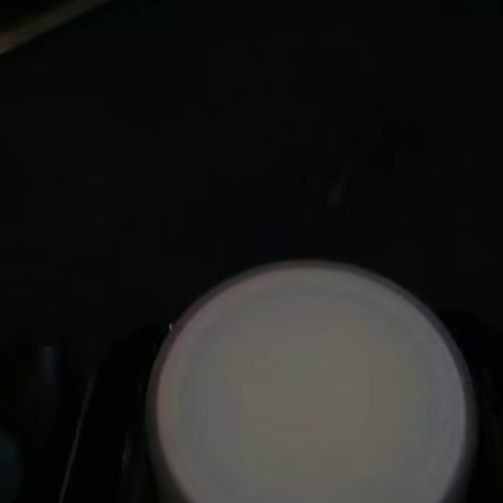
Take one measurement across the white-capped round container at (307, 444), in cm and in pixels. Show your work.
Physical size ≈ 3.1 cm
Endpoints: (149, 444), (473, 444)
Size in the image = 473 - 149 = 324 px
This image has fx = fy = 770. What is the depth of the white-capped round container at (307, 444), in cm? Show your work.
Depth = focal length × physical size / size in the image = 770 × 3.1 / 324 = 7.4 cm
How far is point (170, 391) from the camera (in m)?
0.076
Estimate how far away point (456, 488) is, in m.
0.070
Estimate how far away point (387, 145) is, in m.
0.718
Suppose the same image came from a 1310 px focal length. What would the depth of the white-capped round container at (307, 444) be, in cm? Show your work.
Depth = focal length × physical size / size in the image = 1310 × 3.1 / 324 = 12.5 cm
